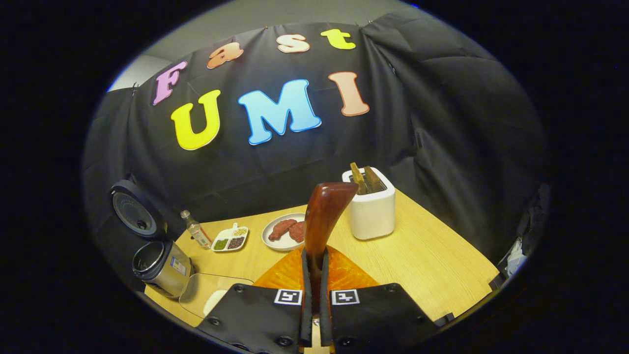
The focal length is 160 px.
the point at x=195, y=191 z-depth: 70.5 centimeters.
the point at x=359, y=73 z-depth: 73.1 centimeters.
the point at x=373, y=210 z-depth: 37.2 centimeters.
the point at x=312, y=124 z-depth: 76.8 centimeters.
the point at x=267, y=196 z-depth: 82.6 centimeters.
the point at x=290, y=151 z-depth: 78.5 centimeters.
